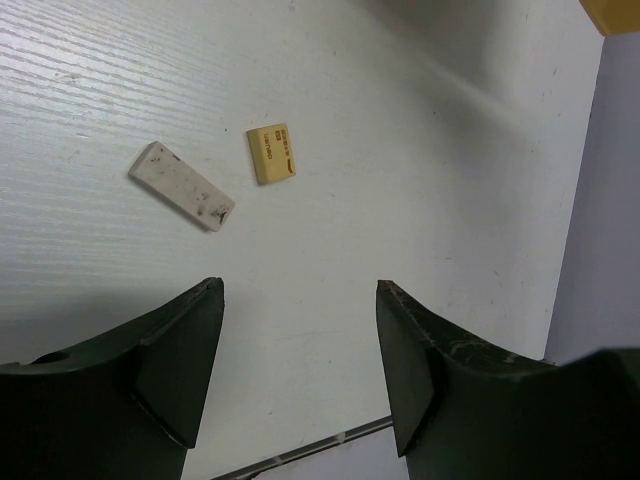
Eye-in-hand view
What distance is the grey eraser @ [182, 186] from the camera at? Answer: It's about 20.2 cm away.
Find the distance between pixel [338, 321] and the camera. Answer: 30.8 cm from the camera.
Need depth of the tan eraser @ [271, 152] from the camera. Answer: Depth: 23.2 cm.
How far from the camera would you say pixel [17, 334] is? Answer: Somewhere near 17.5 cm.
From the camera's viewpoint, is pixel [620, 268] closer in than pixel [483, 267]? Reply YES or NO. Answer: NO
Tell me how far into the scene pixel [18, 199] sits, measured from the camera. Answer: The camera is 16.8 cm from pixel [18, 199].
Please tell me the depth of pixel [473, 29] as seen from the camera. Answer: Approximately 36.7 cm.
